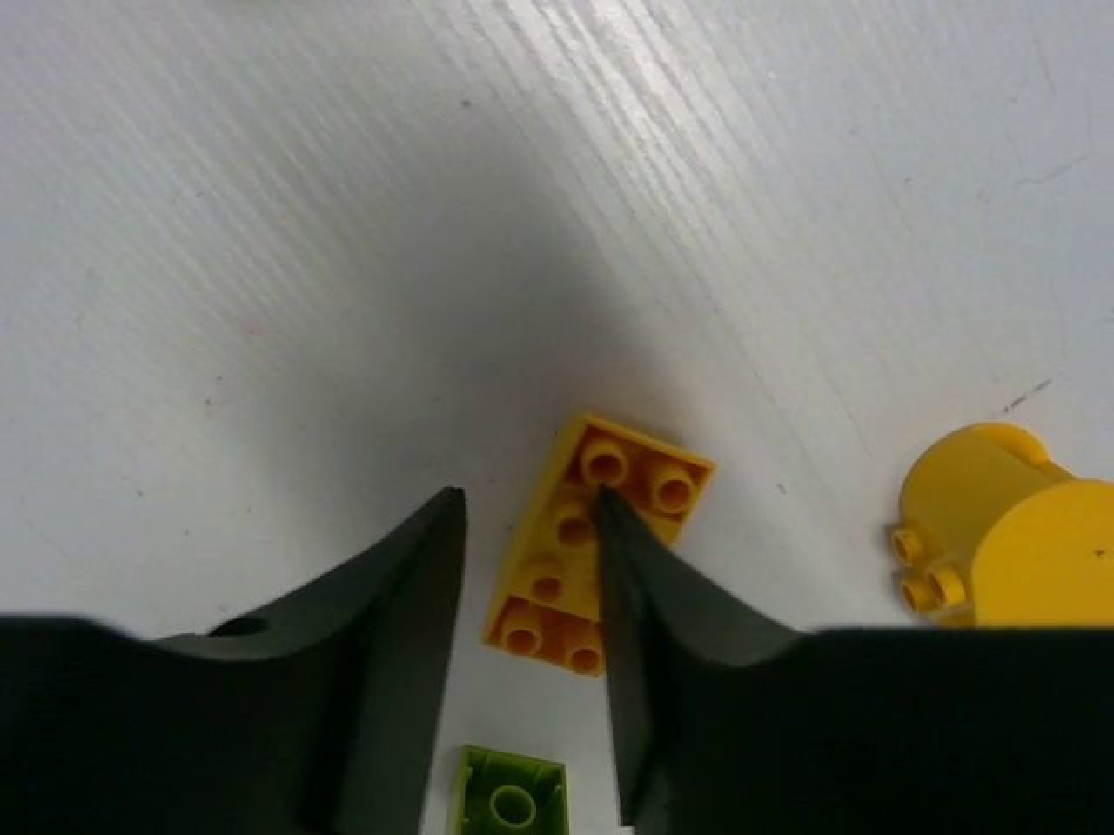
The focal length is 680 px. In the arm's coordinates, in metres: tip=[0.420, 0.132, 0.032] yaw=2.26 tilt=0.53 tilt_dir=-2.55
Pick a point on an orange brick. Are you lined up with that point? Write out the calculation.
Orange brick: at (566, 566)
Where the gripper would land: (528, 503)
Offset right in the image: about 0.008 m
Offset up in the image: about -0.013 m
Image right, in the arm's axes = (cos(yaw), sin(yaw)) = (cos(2.26), sin(2.26)) = (-0.636, 0.772)
Image up, in the arm's axes = (-sin(yaw), cos(yaw)) = (-0.772, -0.636)
Move = offset right * image right + offset up * image up = 0.008 * (-0.636, 0.772) + (-0.013) * (-0.772, -0.636) = (0.005, 0.014) m
Goal = tip + move = (0.420, 0.132) + (0.005, 0.014) = (0.425, 0.146) m
Length of the move = sqrt(0.005^2 + 0.014^2) = 0.015 m
Lined up (within 0.02 m)? 0.015 < 0.02, so yes
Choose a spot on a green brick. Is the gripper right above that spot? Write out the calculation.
Green brick: at (510, 797)
Where the gripper would land: (528, 503)
Offset right in the image: about -0.005 m
Offset up in the image: about -0.097 m
Image right, in the arm's axes = (cos(yaw), sin(yaw)) = (cos(2.26), sin(2.26)) = (-0.636, 0.772)
Image up, in the arm's axes = (-sin(yaw), cos(yaw)) = (-0.772, -0.636)
Move = offset right * image right + offset up * image up = -0.005 * (-0.636, 0.772) + (-0.097) * (-0.772, -0.636) = (0.078, 0.058) m
Goal = tip + move = (0.420, 0.132) + (0.078, 0.058) = (0.498, 0.190) m
Length of the move = sqrt(0.078^2 + 0.058^2) = 0.097 m
Lined up (within 0.02 m)? 0.097 >= 0.02, so no
